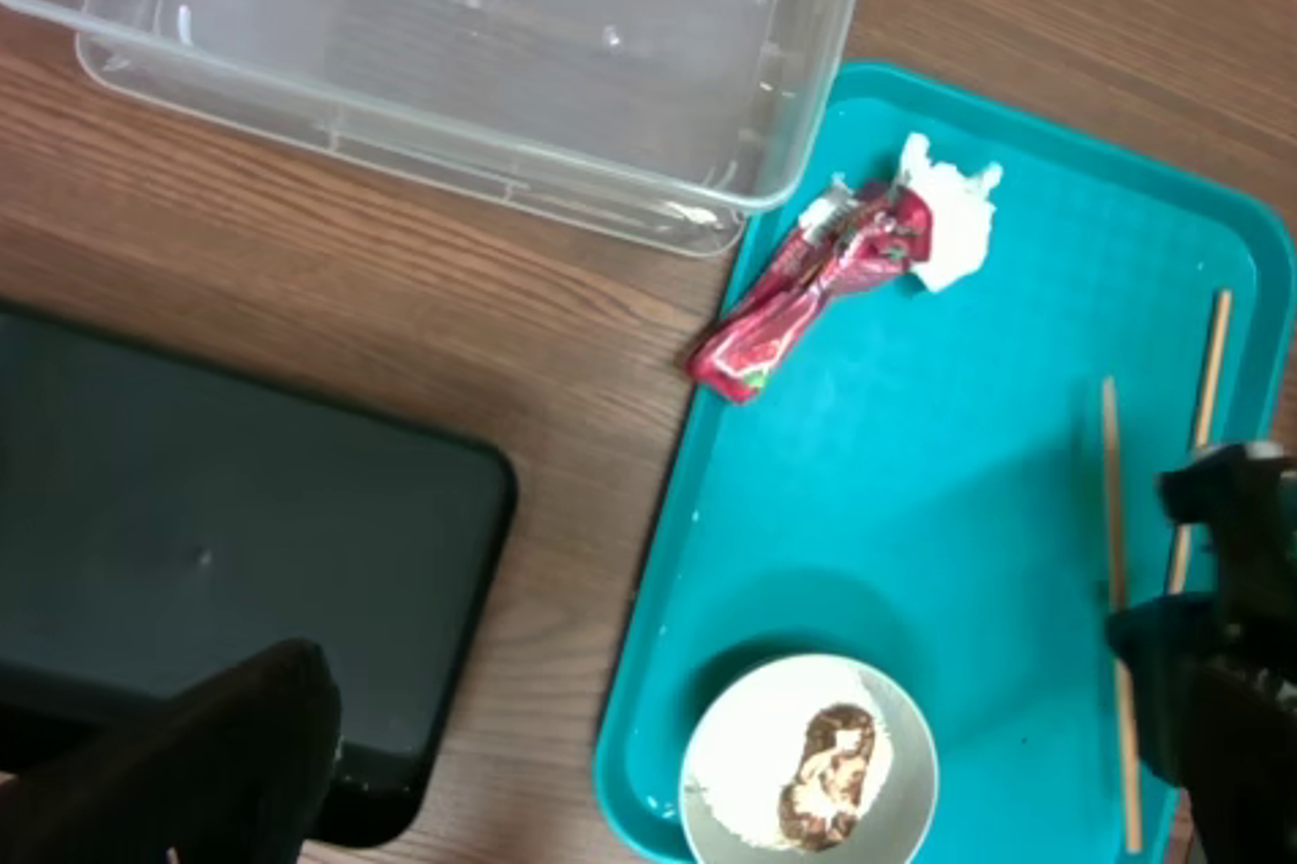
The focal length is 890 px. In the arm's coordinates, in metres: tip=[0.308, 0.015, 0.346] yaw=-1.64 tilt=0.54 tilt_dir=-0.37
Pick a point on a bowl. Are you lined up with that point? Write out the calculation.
Bowl: at (745, 745)
Going straight down, the gripper lands at: (632, 481)
Error right in the picture ≈ 0.056 m
Error up in the picture ≈ -0.125 m
Picture right, in the arm's axes = (cos(yaw), sin(yaw)) = (cos(-1.64), sin(-1.64)) = (-0.069, -0.998)
Picture up, in the arm's axes = (-sin(yaw), cos(yaw)) = (0.998, -0.069)
Move = error right × picture right + error up × picture up = 0.056 × (-0.069, -0.998) + (-0.125) × (0.998, -0.069) = (-0.129, -0.047) m
New position = tip + move = (0.308, 0.015) + (-0.129, -0.047) = (0.179, -0.032) m
Distance to move = √((-0.129)² + (-0.047)²) = 0.137 m
Lined up (within 0.02 m)? 0.137 ≥ 0.02, so no
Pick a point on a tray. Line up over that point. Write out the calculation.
Tray: at (884, 519)
Going straight down, the gripper lands at: (632, 481)
Error right in the picture ≈ 0.131 m
Error up in the picture ≈ -0.018 m
Picture right, in the arm's axes = (cos(yaw), sin(yaw)) = (cos(-1.64), sin(-1.64)) = (-0.069, -0.998)
Picture up, in the arm's axes = (-sin(yaw), cos(yaw)) = (0.998, -0.069)
Move = error right × picture right + error up × picture up = 0.131 × (-0.069, -0.998) + (-0.018) × (0.998, -0.069) = (-0.027, -0.129) m
New position = tip + move = (0.308, 0.015) + (-0.027, -0.129) = (0.281, -0.114) m
Distance to move = √((-0.027)² + (-0.129)²) = 0.132 m
Already lined up (within 0.02 m)? 0.132 ≥ 0.02, so no
